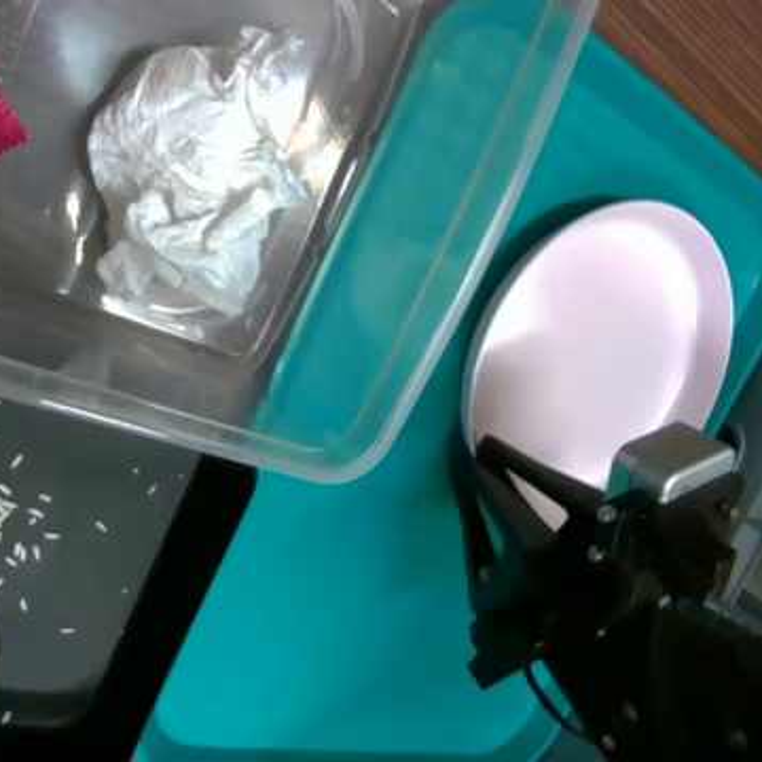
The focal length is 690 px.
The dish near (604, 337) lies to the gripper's right.
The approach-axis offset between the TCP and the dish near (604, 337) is 28.7 cm.
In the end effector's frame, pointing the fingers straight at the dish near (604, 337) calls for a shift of 15.6 cm to the right and 7.4 cm down.
